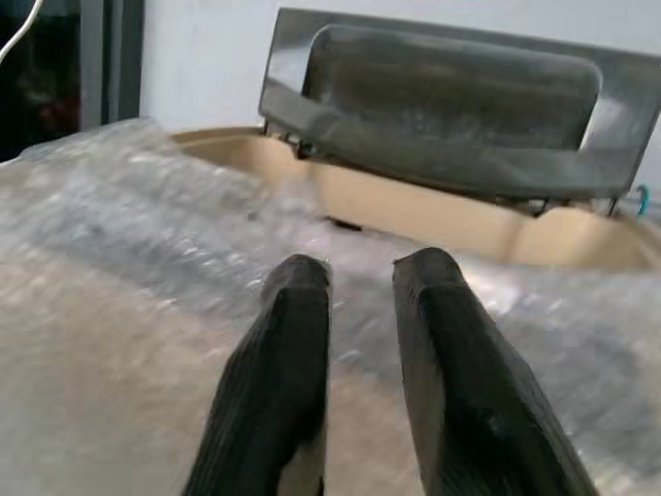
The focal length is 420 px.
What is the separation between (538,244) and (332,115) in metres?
0.27

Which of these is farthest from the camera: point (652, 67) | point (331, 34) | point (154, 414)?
point (331, 34)

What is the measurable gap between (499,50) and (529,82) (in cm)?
4.6

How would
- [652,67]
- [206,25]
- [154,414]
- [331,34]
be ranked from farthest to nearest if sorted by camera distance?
[206,25] > [331,34] > [652,67] > [154,414]

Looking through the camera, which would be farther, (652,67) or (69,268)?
(652,67)

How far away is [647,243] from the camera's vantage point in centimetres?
35.0

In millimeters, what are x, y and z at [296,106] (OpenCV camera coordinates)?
(-37, -166, 508)

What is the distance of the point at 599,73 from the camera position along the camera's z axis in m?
0.40

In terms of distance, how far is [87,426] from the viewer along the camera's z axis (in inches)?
6.63

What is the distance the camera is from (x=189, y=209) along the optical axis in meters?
0.19

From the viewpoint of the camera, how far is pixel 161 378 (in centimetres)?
15.7

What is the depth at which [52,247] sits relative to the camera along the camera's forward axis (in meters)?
0.19

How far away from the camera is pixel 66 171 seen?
8.73 inches

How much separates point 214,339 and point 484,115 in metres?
0.40

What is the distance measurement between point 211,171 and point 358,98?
1.021 ft

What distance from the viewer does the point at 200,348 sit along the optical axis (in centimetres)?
15.7

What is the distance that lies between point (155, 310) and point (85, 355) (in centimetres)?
3.6

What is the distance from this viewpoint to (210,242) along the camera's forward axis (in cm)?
17.8

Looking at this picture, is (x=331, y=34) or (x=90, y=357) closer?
(x=90, y=357)

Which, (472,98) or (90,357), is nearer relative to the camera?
(90,357)

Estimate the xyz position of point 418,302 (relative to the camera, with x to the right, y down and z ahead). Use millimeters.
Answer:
(16, 11, 75)

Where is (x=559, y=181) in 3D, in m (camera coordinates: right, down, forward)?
(0.240, -0.064, 0.427)

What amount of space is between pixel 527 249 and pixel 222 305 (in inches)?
14.90
